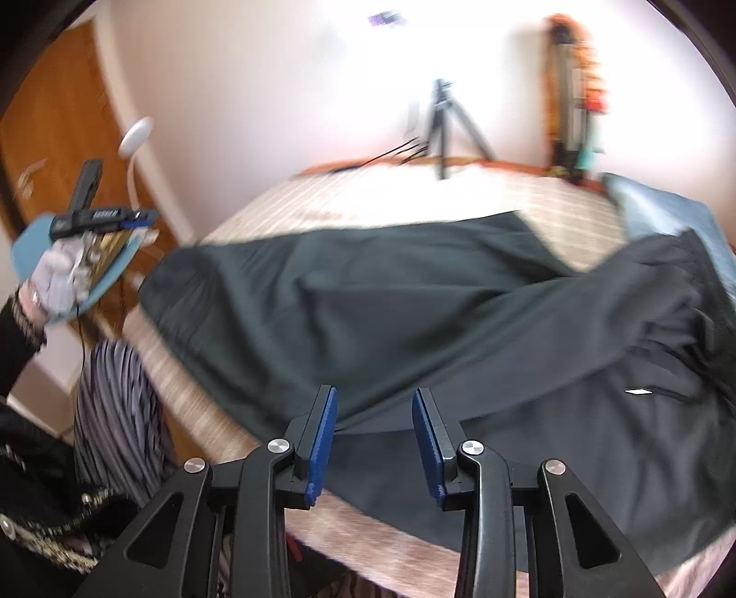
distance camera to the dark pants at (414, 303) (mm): 234
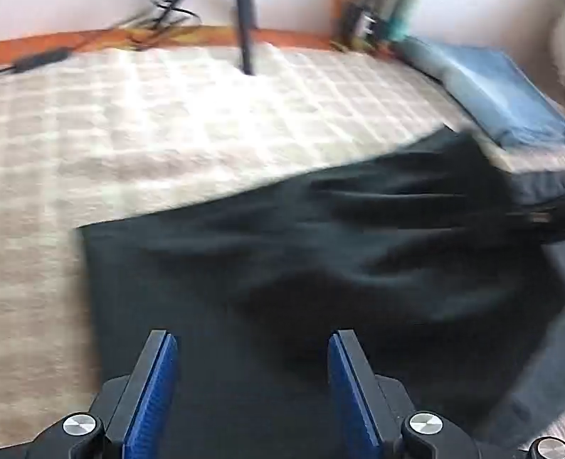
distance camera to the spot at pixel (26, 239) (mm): 263
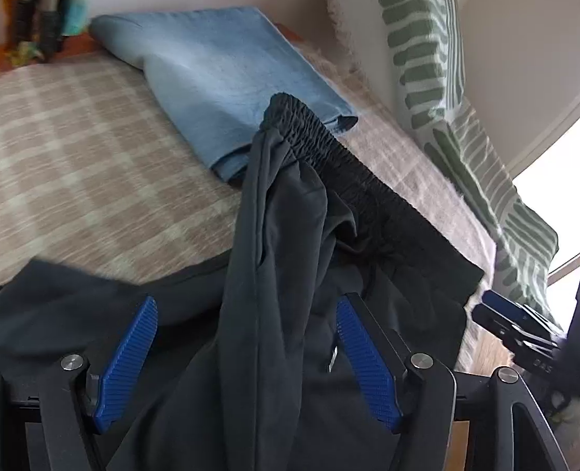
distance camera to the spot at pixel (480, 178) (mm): 922
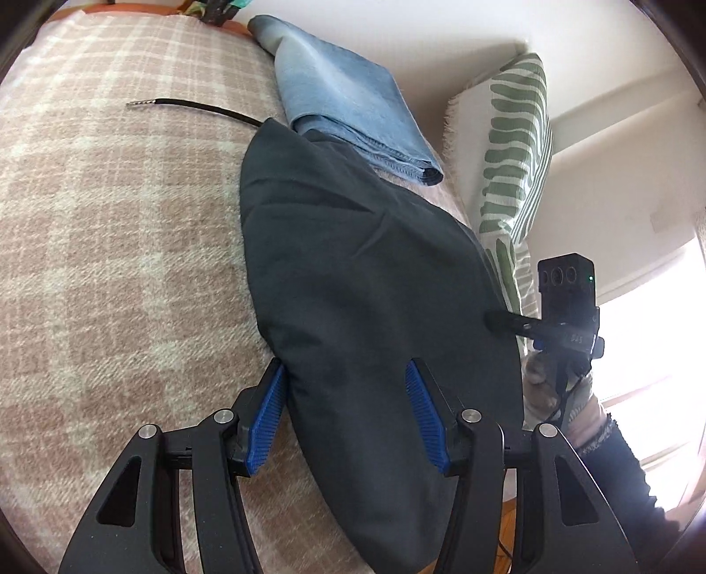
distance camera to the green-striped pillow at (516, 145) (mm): 457
